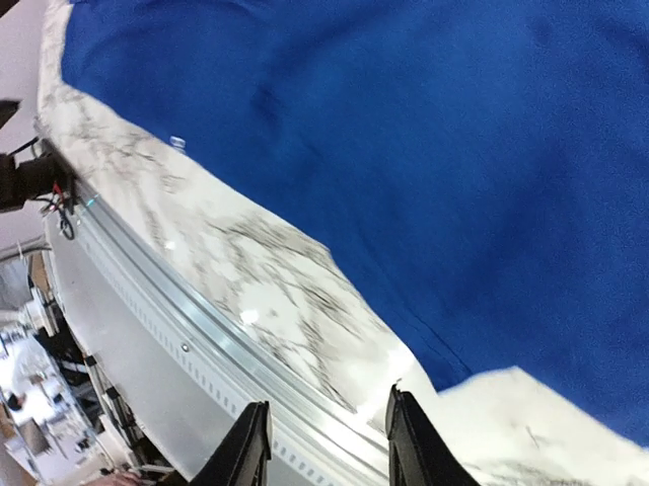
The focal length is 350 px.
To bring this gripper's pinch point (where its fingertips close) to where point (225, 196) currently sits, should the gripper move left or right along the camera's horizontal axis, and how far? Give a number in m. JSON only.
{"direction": "left", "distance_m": 0.058}

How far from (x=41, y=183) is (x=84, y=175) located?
136 millimetres

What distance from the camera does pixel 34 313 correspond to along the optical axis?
103.8 centimetres

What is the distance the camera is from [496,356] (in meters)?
0.130

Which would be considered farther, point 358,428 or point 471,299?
point 358,428

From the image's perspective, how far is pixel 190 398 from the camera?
358 mm

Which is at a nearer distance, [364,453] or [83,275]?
[364,453]

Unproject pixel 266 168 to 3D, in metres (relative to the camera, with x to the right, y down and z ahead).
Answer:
(-0.025, -0.037, 0.174)

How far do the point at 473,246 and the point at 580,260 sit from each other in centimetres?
4.2

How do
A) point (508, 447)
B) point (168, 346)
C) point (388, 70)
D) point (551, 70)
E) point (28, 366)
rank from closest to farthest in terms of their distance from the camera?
point (551, 70), point (388, 70), point (508, 447), point (168, 346), point (28, 366)

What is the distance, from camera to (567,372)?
110 mm

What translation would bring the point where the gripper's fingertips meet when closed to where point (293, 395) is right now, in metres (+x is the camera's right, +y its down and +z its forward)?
(-0.017, 0.059, 0.140)

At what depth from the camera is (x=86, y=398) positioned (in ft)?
8.456

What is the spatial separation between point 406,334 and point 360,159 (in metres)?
0.082

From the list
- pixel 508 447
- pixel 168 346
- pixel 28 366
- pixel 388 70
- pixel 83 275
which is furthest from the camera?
pixel 28 366

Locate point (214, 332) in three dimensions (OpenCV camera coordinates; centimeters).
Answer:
(-8.3, 7.5, 27.0)

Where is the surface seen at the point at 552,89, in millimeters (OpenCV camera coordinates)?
(76, -49, 87)

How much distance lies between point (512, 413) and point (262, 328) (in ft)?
0.534

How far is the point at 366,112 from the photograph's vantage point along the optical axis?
0.134m

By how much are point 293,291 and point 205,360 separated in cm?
15.5

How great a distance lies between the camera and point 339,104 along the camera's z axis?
5.49 inches

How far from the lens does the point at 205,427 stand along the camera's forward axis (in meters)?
0.363

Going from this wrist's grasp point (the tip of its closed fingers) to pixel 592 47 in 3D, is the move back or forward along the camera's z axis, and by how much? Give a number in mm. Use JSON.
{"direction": "back", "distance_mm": 20}

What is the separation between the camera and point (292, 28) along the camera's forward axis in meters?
0.139

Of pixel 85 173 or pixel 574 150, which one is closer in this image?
pixel 574 150

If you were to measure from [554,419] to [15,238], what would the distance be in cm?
93.2

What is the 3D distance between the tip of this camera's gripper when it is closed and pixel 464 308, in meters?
0.076
